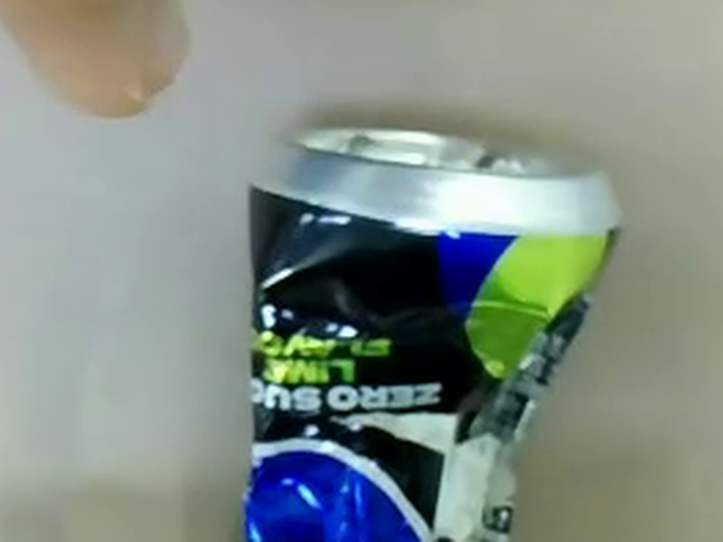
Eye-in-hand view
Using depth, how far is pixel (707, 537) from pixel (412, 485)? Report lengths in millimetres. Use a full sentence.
In the real scene, pixel (707, 537) and pixel (412, 485) are separated by 79 millimetres, point to point.
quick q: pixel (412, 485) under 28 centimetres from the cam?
Yes
